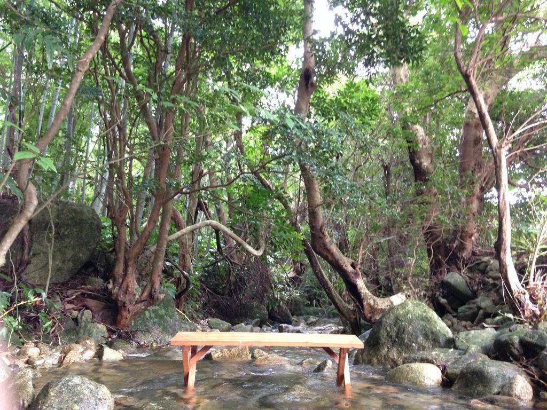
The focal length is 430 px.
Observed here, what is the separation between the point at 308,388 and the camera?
14.8ft

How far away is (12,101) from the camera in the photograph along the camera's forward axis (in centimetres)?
504

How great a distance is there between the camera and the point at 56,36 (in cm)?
456

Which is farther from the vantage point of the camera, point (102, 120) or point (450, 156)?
point (450, 156)

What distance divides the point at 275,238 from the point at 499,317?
404 cm

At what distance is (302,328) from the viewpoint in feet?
34.5

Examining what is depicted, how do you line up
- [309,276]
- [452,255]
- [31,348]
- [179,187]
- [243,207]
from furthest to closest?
[309,276] > [452,255] > [243,207] > [179,187] > [31,348]

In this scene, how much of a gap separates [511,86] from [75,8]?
8.54 metres

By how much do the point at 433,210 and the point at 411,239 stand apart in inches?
35.9

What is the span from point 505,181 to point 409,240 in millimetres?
2888

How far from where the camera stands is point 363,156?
8.38 meters

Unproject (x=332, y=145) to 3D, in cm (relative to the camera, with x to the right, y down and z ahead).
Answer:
(78, -78, 568)

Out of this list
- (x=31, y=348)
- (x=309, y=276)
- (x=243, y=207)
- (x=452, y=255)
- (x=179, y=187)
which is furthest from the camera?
(x=309, y=276)

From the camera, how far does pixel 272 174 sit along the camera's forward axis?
27.3ft

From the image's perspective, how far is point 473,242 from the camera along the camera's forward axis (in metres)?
9.36

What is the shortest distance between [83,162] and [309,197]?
3.82 m

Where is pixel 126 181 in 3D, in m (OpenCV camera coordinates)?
(-2.48, -0.40, 7.28)

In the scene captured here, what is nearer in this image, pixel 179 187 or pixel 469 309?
pixel 179 187

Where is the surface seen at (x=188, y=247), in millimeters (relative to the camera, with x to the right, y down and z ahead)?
(-1738, 883, 8859)

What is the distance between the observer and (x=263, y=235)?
832cm

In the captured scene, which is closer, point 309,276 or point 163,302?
point 163,302

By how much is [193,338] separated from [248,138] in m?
6.30

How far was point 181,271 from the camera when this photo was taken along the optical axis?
8227 millimetres
